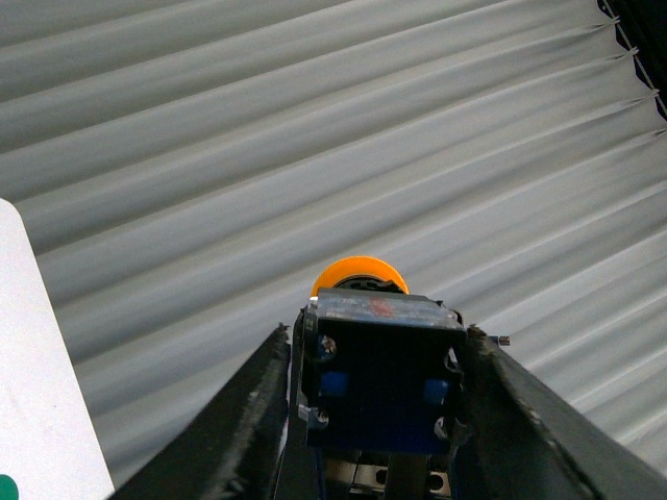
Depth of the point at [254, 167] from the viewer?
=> Its depth is about 107.6 cm.
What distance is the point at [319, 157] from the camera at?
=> Its depth is about 106.5 cm.
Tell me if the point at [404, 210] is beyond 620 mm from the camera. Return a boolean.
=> True
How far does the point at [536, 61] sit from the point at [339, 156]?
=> About 69.0 cm apart.
